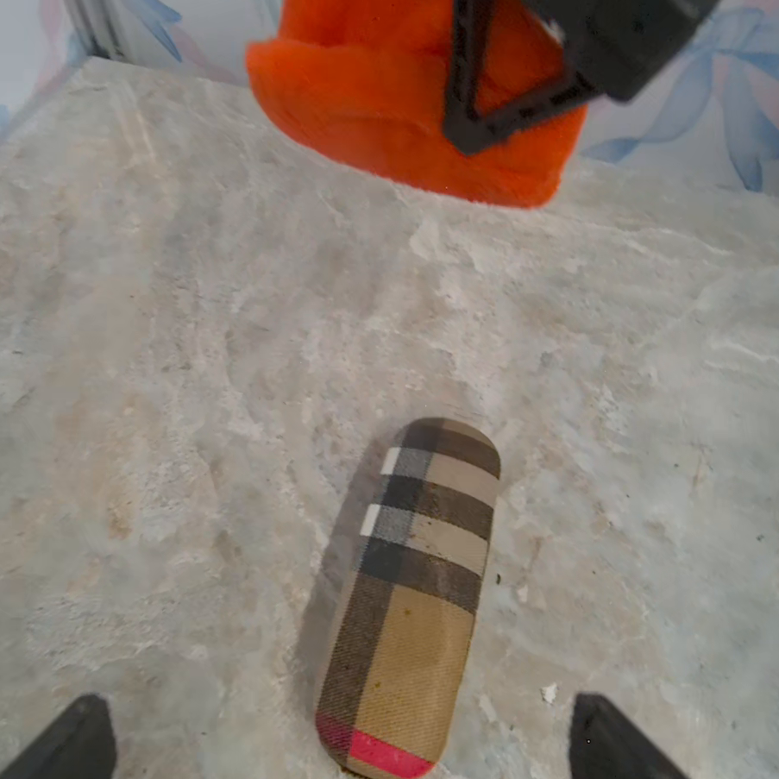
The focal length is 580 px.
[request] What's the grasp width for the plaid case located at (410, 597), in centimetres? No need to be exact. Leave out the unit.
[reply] 6
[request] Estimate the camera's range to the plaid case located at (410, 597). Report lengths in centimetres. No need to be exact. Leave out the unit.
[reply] 26
